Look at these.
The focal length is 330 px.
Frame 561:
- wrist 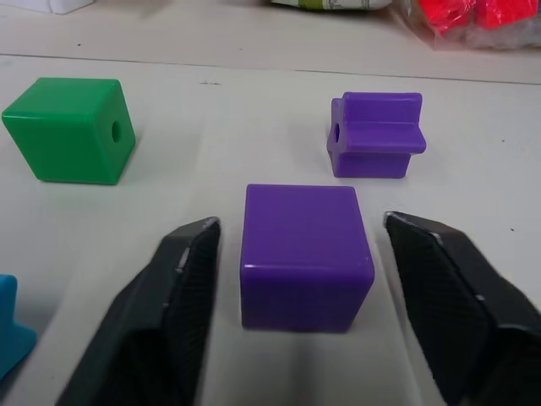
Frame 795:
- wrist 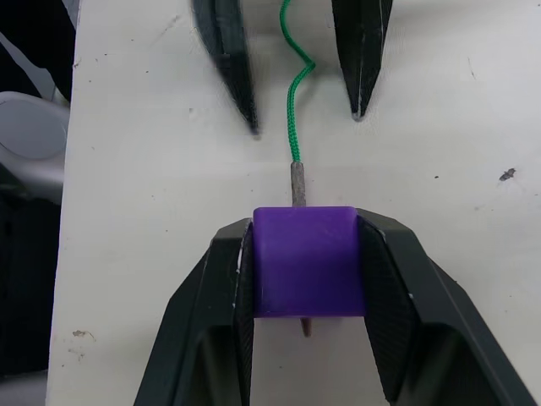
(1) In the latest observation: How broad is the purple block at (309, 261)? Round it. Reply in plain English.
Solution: The breadth of the purple block at (309, 261) is about 0.03 meters.
